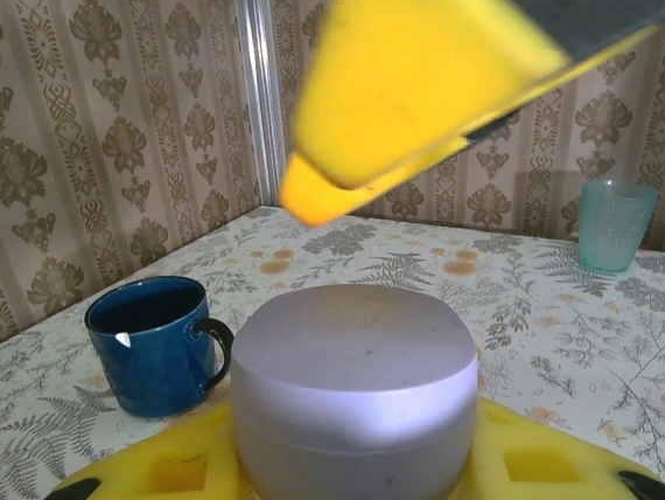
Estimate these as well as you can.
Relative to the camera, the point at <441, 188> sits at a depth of 73.9 centimetres.
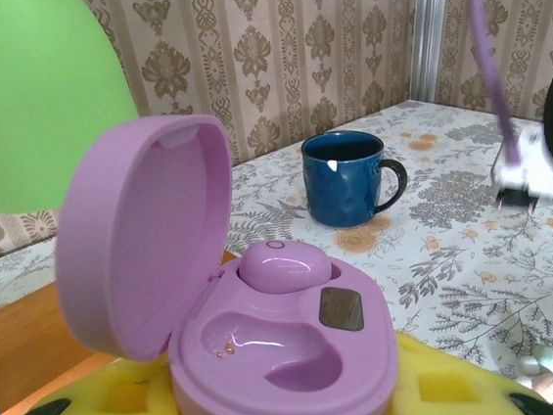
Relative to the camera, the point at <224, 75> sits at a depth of 56.7 centimetres.
